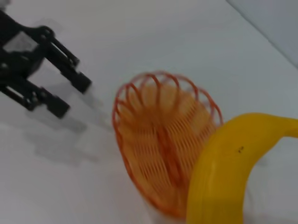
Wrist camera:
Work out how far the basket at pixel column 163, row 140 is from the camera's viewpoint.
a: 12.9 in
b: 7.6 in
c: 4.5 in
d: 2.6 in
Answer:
a
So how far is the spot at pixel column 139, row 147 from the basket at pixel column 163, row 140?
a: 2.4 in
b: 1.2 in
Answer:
b
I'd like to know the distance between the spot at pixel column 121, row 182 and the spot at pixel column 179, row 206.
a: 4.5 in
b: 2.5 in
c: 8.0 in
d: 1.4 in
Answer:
b
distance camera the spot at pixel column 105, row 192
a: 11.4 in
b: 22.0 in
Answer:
a
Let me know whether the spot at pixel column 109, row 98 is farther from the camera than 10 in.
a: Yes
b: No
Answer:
a
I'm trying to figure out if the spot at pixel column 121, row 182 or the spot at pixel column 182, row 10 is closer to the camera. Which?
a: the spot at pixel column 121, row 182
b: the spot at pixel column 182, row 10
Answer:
a
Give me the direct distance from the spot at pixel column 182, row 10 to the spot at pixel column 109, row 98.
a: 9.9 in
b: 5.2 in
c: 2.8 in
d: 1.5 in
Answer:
a
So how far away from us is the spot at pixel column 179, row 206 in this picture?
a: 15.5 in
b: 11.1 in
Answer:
b
